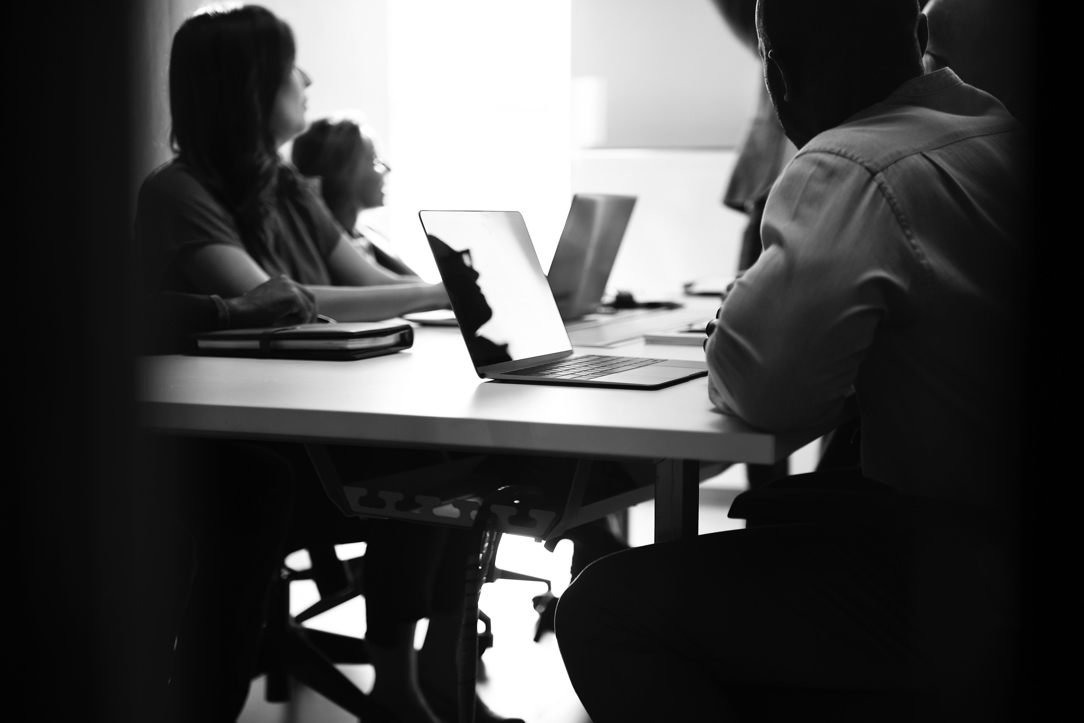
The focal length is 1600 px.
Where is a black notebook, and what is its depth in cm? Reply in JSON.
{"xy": [309, 340], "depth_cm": 204.6}
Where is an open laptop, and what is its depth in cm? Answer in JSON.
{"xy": [523, 310], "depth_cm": 194.7}
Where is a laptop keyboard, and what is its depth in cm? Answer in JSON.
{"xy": [584, 366], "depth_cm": 193.4}
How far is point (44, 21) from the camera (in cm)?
118.5
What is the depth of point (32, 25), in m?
1.185
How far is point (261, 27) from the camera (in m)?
2.583
